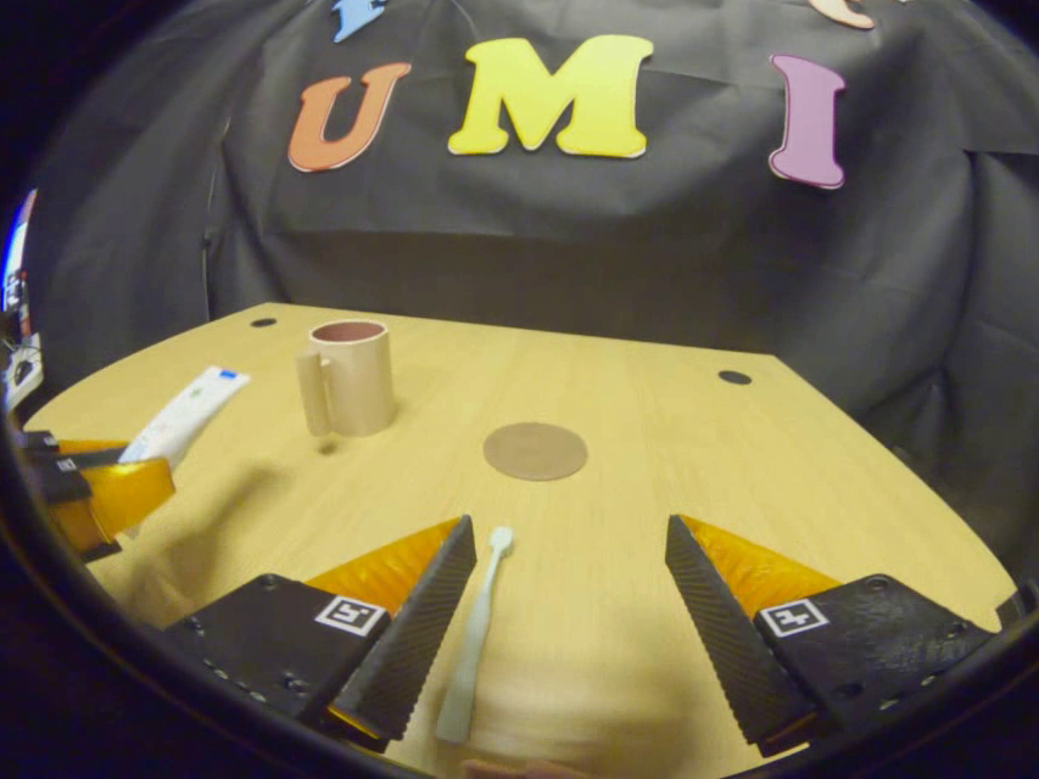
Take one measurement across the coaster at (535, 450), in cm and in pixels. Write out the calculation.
Physical size ≈ 9.4 cm
Edge pixels: (482, 452), (587, 452)
Apparent size = 587 − 482 = 105 px
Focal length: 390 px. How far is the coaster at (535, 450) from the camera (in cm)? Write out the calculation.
Distance = focal length × physical size ÷ apparent size = 390 × 9.4 ÷ 105 = 34.9 cm
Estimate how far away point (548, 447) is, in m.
0.345
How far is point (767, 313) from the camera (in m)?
0.642
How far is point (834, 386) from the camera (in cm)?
65.5
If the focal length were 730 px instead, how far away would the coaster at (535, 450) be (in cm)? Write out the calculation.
Distance = focal length × physical size ÷ apparent size = 730 × 9.4 ÷ 105 = 65.4 cm
